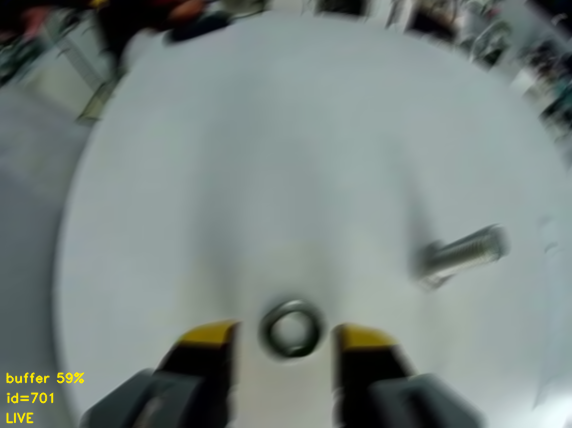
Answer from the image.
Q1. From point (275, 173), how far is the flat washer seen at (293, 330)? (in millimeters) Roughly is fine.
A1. 101 mm

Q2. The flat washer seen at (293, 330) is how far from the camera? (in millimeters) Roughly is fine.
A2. 116 mm

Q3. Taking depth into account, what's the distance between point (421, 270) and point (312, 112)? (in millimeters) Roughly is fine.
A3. 147 mm

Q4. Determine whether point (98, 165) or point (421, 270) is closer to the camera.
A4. point (421, 270)

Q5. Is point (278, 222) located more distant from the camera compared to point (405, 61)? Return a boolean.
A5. false

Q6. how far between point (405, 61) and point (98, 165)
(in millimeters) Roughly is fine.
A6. 395 mm

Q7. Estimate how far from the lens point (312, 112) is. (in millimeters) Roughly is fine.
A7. 178 mm

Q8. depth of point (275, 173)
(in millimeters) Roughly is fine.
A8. 153 mm

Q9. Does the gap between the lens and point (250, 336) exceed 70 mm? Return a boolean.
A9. true

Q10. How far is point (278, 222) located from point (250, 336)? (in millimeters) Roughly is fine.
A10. 71 mm

